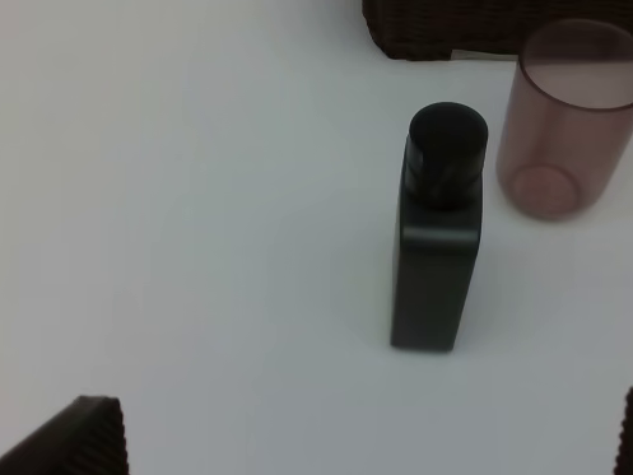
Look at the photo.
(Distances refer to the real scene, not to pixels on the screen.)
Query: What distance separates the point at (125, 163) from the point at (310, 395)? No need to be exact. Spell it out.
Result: seven inches
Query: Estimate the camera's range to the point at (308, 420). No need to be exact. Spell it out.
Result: fourteen inches
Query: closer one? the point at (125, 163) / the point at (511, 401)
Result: the point at (511, 401)
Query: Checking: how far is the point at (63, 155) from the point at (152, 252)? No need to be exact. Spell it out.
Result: four inches
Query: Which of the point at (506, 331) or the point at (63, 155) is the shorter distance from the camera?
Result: the point at (506, 331)
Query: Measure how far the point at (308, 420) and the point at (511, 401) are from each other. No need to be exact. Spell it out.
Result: four inches
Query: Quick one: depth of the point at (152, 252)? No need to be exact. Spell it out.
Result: seventeen inches
